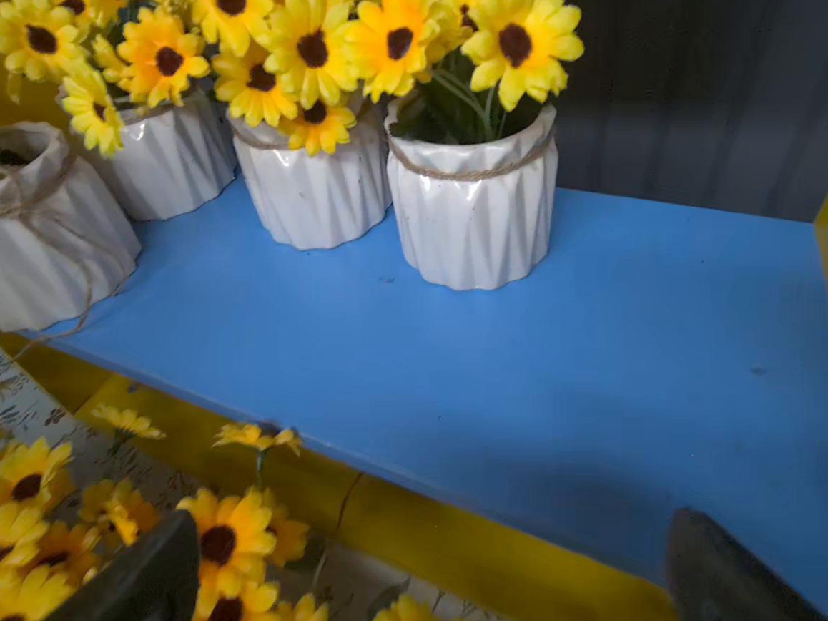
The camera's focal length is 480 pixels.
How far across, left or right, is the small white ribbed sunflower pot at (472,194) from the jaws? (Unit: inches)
right 0.5
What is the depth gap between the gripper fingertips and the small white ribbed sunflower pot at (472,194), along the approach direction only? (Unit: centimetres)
15.6
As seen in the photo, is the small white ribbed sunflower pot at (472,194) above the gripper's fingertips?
yes
